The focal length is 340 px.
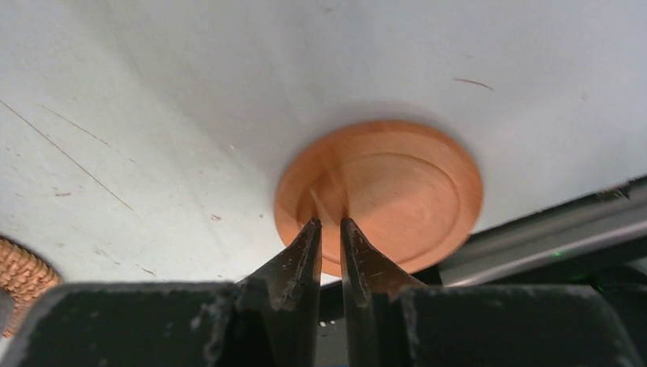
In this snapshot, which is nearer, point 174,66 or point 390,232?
point 174,66

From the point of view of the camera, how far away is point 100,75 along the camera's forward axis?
11.3cm

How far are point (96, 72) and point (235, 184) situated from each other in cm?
6.1

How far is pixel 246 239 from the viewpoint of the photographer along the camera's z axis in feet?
0.544

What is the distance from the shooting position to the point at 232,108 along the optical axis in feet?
0.399

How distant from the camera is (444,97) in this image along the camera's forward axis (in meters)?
0.120

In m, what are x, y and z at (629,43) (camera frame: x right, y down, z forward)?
(0.100, -0.046, 0.108)

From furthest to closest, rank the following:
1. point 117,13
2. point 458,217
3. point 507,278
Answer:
1. point 507,278
2. point 458,217
3. point 117,13

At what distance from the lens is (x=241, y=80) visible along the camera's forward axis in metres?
0.115

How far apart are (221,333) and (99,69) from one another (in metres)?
0.112

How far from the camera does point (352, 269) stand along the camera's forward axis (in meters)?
0.092

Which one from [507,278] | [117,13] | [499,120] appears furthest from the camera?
[507,278]

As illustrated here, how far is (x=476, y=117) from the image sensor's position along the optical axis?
0.125 meters

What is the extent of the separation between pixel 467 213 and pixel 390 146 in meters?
0.051

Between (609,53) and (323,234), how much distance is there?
0.125 m

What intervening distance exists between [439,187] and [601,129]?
0.214 feet

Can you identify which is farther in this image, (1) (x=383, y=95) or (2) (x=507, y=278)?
(2) (x=507, y=278)

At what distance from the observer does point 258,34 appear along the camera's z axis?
0.347 feet

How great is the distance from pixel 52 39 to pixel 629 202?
0.799 ft

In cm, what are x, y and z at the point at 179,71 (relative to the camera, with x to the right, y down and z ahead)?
(-4.7, -3.7, 11.3)

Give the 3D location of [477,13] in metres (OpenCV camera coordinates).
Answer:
(0.047, -0.051, 0.102)

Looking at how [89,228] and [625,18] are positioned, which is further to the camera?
[89,228]

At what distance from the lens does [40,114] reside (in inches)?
4.81
